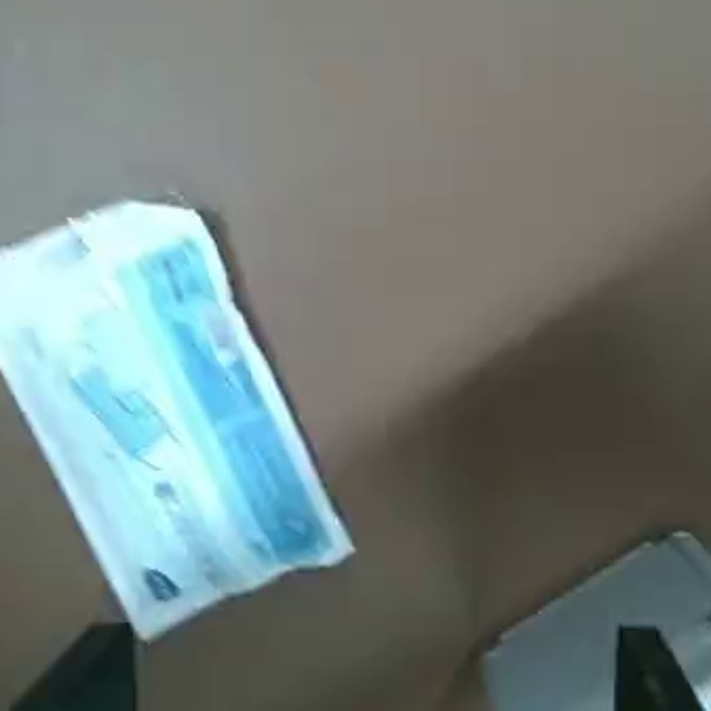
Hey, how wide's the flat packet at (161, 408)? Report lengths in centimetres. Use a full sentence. The real-world width of the flat packet at (161, 408) is close to 14.5cm.
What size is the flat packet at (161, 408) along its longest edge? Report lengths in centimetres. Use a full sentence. The estimate for the length of the flat packet at (161, 408) is 24.4cm.
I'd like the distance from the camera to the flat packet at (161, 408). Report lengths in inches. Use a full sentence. Looking through the camera, the flat packet at (161, 408) is about 18.7in away.
